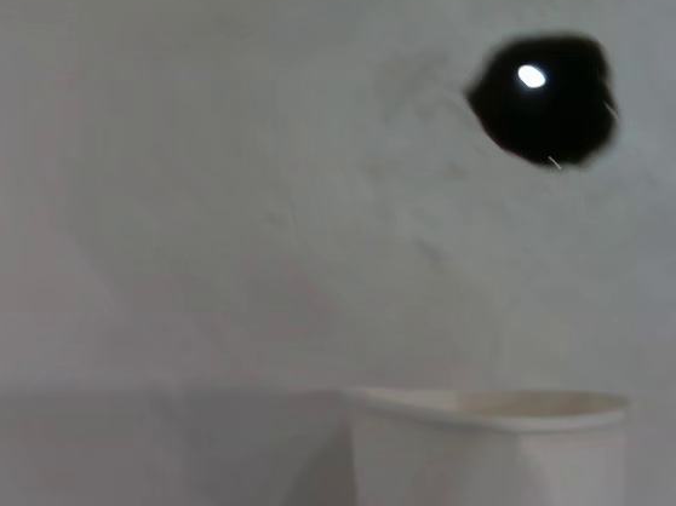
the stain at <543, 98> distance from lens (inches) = 9.6
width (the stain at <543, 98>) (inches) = 1.8
